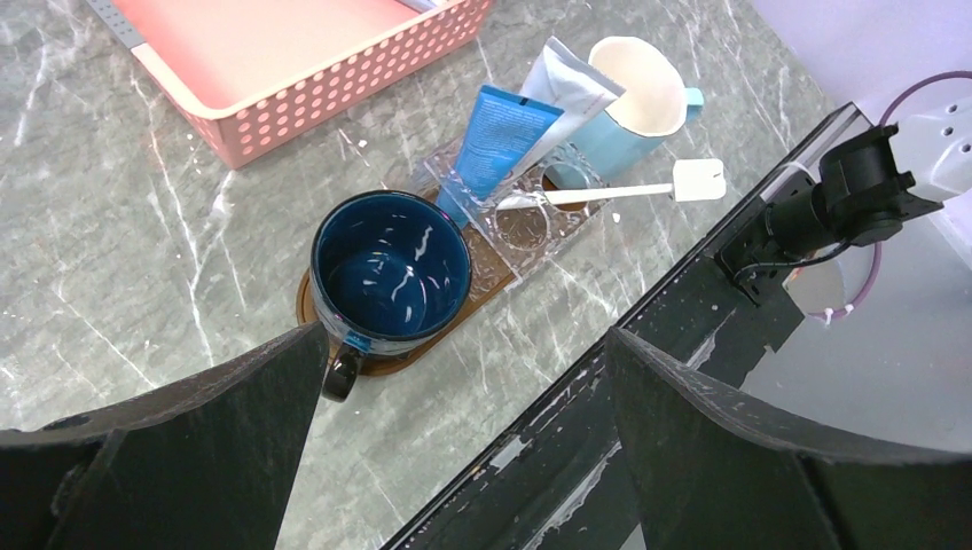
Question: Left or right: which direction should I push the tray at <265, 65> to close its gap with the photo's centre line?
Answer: right

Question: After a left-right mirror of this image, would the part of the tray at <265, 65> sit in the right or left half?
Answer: right

